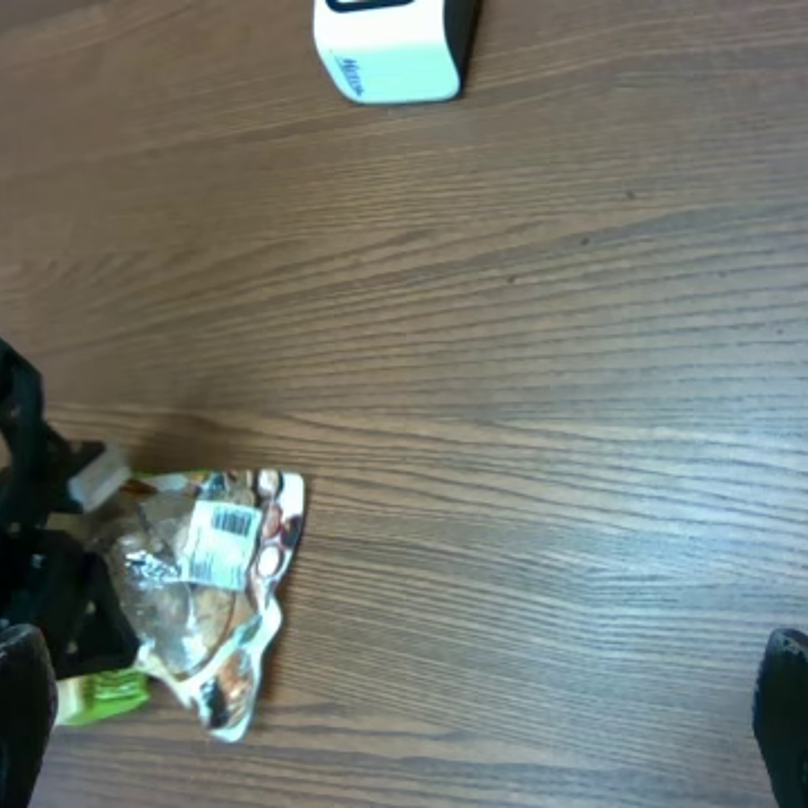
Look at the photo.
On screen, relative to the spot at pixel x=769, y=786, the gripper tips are higher.
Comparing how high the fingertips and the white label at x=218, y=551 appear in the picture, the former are lower.
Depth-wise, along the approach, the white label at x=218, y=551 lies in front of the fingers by 30cm.
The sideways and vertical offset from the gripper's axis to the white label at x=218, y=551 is 11cm left and 20cm down.
